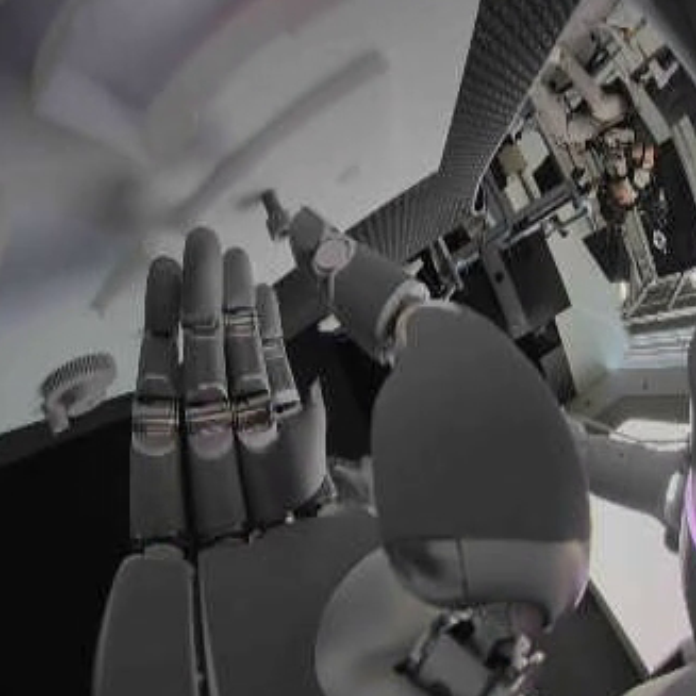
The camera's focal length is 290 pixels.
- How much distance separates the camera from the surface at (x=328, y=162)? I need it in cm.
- 14.6 cm
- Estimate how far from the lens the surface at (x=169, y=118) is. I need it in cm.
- 6.8 cm
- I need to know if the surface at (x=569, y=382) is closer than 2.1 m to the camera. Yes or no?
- No
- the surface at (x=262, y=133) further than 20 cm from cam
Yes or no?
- No
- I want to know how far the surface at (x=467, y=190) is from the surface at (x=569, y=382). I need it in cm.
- 373.3 cm
